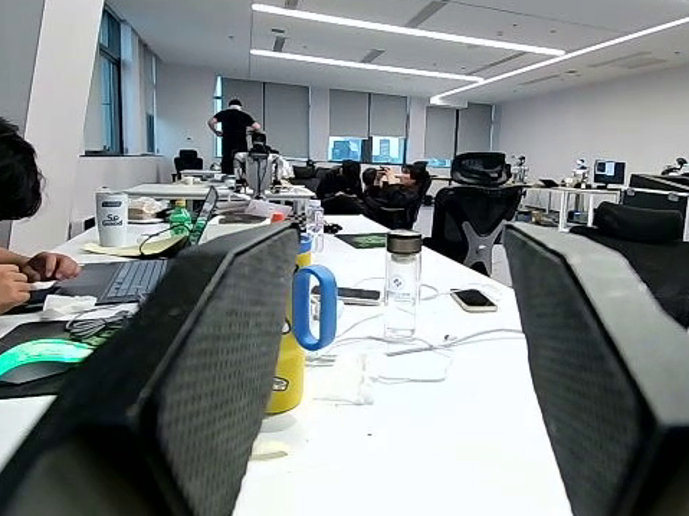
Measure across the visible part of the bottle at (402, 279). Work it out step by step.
True size ≈ 18.5 cm
Edge pixels: (399, 340), (405, 230)
Size in the image = √((405 - 399)² + (340 - 230)²) = 110 px
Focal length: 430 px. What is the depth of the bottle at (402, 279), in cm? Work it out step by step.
Distance = focal length · true size / size in the image = 430 · 18.5 / 110 = 72.3 cm
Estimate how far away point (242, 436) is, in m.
0.073
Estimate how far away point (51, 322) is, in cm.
74.0
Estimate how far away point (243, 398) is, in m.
0.074
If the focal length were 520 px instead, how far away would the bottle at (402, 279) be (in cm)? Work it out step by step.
Distance = focal length · true size / size in the image = 520 · 18.5 / 110 = 87.5 cm
